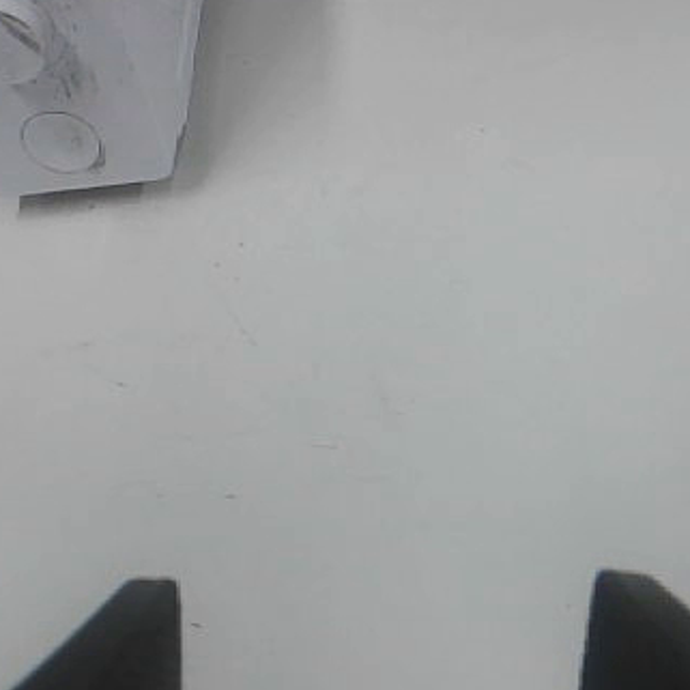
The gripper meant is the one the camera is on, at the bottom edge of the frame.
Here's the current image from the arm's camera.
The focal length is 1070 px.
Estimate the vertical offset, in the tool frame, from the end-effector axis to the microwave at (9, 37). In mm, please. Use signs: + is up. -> 43
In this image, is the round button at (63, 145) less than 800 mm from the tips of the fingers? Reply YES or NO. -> YES
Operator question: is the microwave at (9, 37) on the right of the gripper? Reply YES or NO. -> NO
